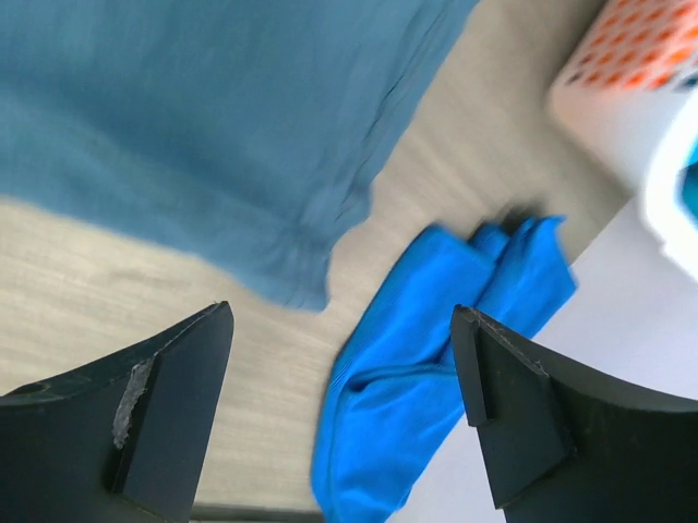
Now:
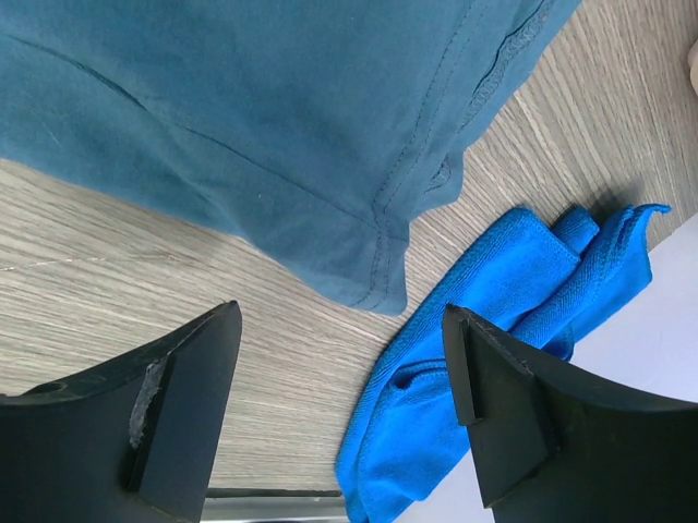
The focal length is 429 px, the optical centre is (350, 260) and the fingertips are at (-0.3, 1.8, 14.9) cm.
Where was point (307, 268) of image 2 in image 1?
[242, 271]
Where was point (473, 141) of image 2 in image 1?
[378, 171]
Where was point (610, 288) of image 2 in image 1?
[538, 294]
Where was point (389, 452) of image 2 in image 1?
[357, 461]
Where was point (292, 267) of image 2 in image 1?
[231, 272]
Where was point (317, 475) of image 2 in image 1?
[295, 492]
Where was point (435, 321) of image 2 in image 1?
[378, 328]
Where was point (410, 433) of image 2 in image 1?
[374, 440]
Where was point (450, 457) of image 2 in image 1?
[416, 464]
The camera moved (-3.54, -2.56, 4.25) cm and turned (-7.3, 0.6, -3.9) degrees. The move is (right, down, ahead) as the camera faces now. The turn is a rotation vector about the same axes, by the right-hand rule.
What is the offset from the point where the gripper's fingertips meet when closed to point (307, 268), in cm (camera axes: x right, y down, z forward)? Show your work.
In image 1: (242, 271)
Lens distortion: small
Corrected for the turn = (242, 271) rotated by (7.3, -0.6, 3.9) degrees = (238, 209)
Disparity in x = 238 - 307 = -69 px
Pixels from centre = 238 - 350 = -112 px
Depth = (focal length × move right - pixels from centre × move ahead) / disparity = (429 × (-3.54) - (-112) × 4.25) / (-69) = (-1518.66 - (-476)) / (-69) = -1042.66 / (-69) = 15.1 cm
Right of the camera = (x - centre x) × depth / focal length = (307 - 350) × 15.1 / 429 = -1.5 cm
Down from the camera = (y - centre y) × depth / focal length = (268 - 260) × 15.1 / 429 = 0.3 cm
Offset = (right, down, depth) - fingertips = (-1.5, 0.3, 15.1) - (-0.3, 1.8, 14.9) = (-1.2, -1.5, 0.2) cm
Between the fingers? maybe
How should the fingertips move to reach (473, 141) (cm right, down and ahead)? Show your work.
In image 1: (378, 171)
Lens distortion: small
Corrected for the turn = (378, 171) rotated by (7.3, -0.6, 3.9) degrees = (382, 114)
Disparity in x = 382 - 473 = -91 px
Pixels from centre = 382 - 350 = 32 px
Depth = (focal length × move right - pixels from centre × move ahead) / disparity = (429 × (-3.54) - 32 × 4.25) / (-91) = (-1518.66 - 136) / (-91) = -1654.66 / (-91) = 18.2 cm
Right of the camera = (x - centre x) × depth / focal length = (473 - 350) × 18.2 / 429 = 5.2 cm
Down from the camera = (y - centre y) × depth / focal length = (141 - 260) × 18.2 / 429 = -5.0 cm
Offset = (right, down, depth) - fingertips = (5.2, -5.0, 18.2) - (-0.3, 1.8, 14.9) = (5.5, -6.8, 3.3) cm
Between the fingers? no
